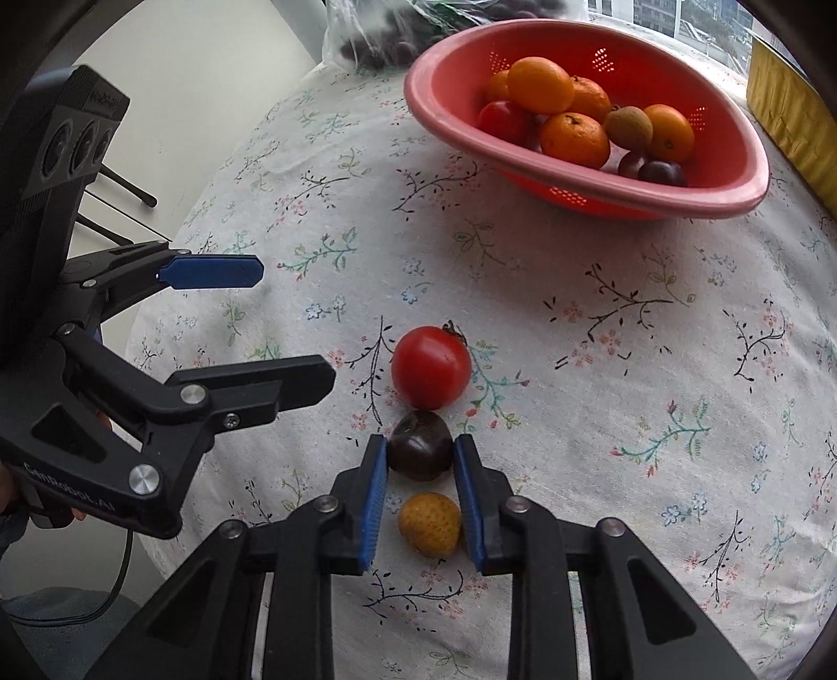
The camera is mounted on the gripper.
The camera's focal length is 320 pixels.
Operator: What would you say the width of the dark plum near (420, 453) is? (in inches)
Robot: 0.9 inches
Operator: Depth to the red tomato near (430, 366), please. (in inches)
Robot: 4.6 inches
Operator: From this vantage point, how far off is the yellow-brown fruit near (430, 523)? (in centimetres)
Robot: 10.6 centimetres
